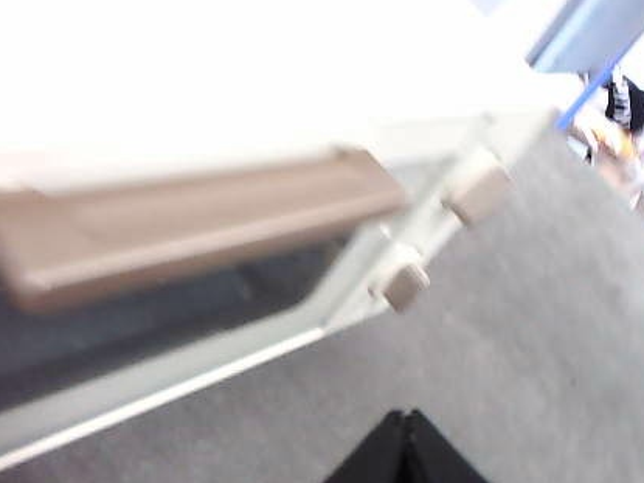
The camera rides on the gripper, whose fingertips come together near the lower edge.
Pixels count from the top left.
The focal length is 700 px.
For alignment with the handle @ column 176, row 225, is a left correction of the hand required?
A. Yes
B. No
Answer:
A. Yes
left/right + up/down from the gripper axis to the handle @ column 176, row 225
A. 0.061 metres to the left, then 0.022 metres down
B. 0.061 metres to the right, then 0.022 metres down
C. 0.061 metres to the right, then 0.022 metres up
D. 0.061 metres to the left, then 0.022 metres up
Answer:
D. 0.061 metres to the left, then 0.022 metres up
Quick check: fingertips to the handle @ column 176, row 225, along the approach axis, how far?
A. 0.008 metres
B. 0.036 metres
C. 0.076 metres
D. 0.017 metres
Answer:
C. 0.076 metres
